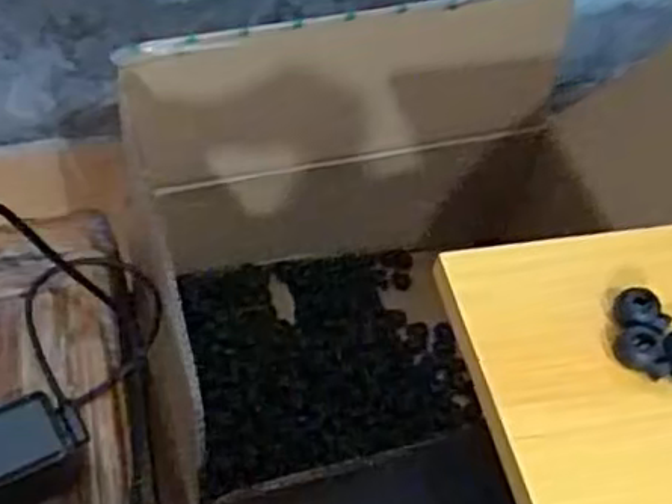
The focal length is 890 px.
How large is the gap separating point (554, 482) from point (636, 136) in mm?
611

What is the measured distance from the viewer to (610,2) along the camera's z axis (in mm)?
1076

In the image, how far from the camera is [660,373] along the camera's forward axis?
1.200ft

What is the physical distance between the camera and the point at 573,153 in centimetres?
90.4

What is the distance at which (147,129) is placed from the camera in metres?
0.740

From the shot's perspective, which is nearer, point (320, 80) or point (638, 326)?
point (638, 326)

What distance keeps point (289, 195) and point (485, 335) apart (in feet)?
1.668

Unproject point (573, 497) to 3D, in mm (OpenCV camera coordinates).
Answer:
(84, 88, 337)

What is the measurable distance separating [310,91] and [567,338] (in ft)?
1.411

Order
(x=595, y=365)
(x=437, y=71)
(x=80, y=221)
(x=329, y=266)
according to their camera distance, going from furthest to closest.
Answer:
(x=329, y=266)
(x=437, y=71)
(x=80, y=221)
(x=595, y=365)

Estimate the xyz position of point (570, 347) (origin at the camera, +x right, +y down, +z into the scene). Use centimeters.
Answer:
(9.3, 3.8, 37.5)

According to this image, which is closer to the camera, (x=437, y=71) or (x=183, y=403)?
(x=183, y=403)

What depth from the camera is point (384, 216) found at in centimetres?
93.6

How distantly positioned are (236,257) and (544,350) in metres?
0.582

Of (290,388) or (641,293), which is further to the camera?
(290,388)

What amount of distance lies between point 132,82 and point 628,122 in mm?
475

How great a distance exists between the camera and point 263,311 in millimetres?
888

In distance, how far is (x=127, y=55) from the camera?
67.2 cm

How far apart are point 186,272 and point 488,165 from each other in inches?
12.79

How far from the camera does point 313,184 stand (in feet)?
2.815

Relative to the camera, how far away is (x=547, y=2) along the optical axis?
2.506 feet

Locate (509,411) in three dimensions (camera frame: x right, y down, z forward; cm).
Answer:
(6.5, 6.1, 35.5)

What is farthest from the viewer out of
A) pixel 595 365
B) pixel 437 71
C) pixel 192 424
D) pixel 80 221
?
pixel 437 71
